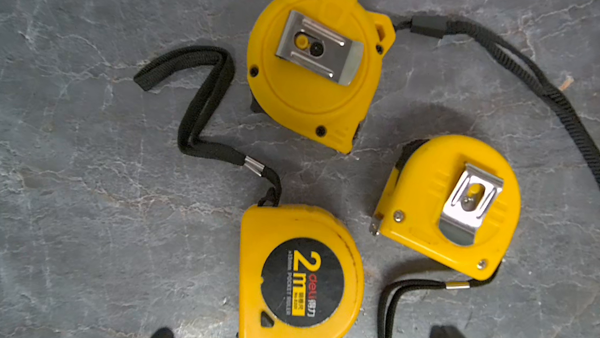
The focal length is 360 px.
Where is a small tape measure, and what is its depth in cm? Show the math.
Pixel: (449, 208)
Endpoints: (429, 256), (479, 141)
Span in the image = √((479 - 429)² + (256 - 141)²) = 125 px
Actual span ≈ 5.3 cm
Depth = focal length · actual span / span in the image = 360 · 5.3 / 125 = 15.3 cm
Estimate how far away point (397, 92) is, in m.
0.179
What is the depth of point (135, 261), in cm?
17.4
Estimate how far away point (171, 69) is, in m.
0.170
